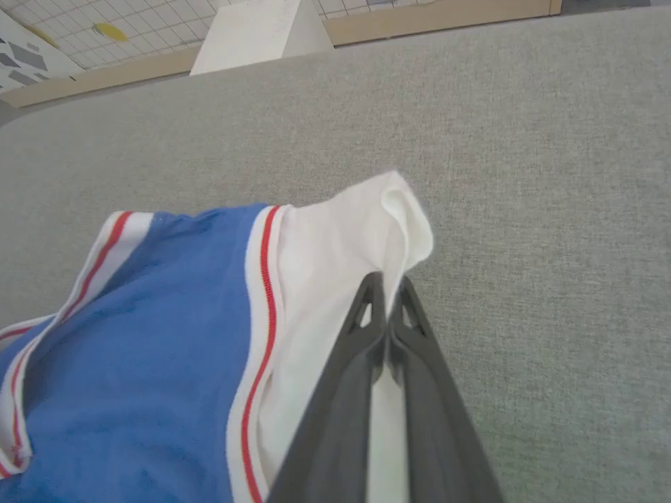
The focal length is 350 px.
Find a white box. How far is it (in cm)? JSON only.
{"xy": [254, 31], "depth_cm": 67.9}
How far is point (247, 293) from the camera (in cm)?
17.6
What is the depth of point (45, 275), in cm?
24.5
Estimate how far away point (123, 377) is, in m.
0.18
